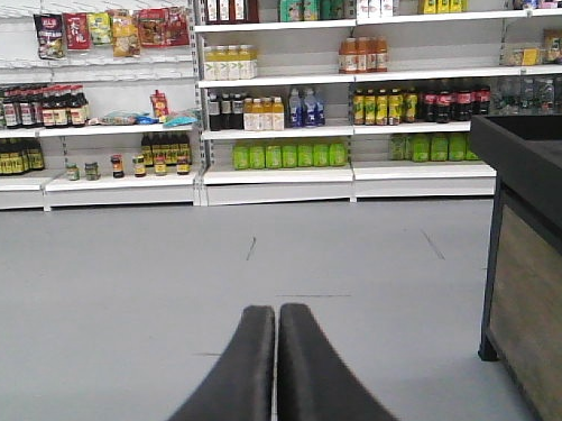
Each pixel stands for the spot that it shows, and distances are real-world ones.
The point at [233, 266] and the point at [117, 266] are 0.52 m apart.
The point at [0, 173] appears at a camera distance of 3.41 m.
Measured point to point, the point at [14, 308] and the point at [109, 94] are 1.69 m apart.
